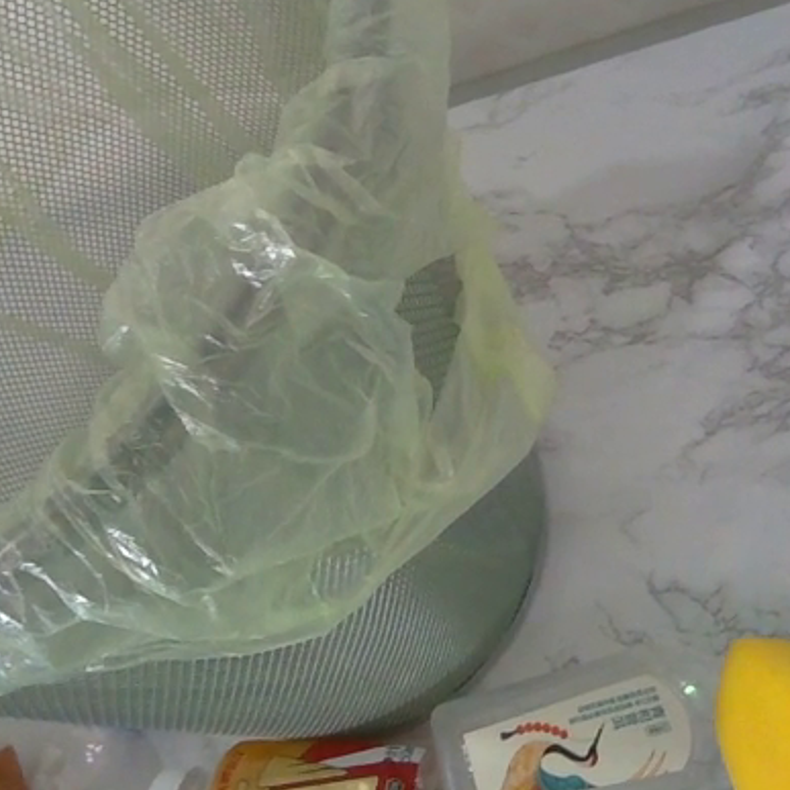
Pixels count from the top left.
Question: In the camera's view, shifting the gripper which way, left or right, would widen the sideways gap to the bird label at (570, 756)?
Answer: left

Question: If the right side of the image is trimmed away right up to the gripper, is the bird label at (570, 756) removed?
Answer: yes

